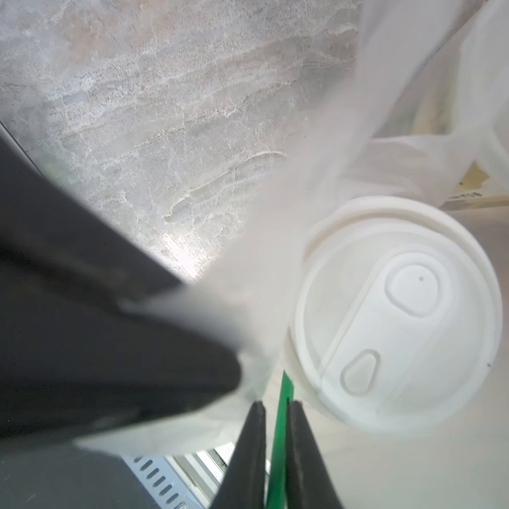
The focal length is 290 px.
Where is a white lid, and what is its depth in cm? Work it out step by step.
Pixel: (397, 327)
Edge pixels: (299, 296), (499, 339)
Apparent size = √((499 - 299)² + (339 - 296)²) = 205 px
True size ≈ 7.6 cm
Depth = focal length · true size / apparent size = 290 · 7.6 / 205 = 10.8 cm
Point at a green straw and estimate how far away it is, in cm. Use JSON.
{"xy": [275, 479], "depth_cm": 7.7}
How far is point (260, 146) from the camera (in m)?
0.287
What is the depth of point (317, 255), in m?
0.113
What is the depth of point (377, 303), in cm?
10.9
